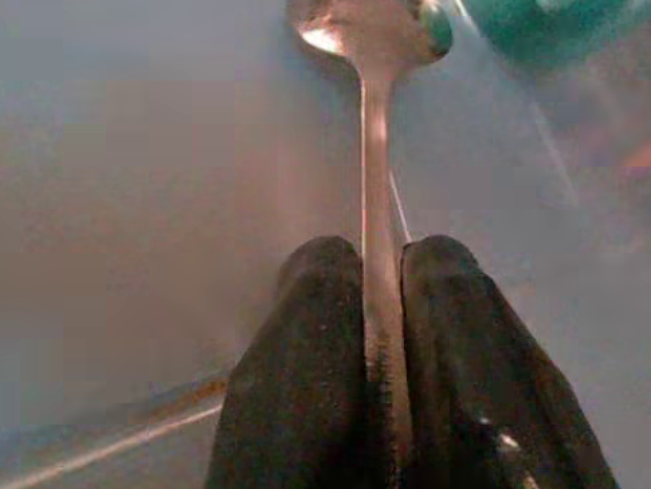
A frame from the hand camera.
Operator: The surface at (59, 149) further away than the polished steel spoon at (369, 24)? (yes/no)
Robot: No.
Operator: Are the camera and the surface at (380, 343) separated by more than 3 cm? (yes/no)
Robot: Yes.
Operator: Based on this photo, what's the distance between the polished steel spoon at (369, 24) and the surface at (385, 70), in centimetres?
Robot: 1.4 cm.
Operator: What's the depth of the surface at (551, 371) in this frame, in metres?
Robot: 0.066 m.
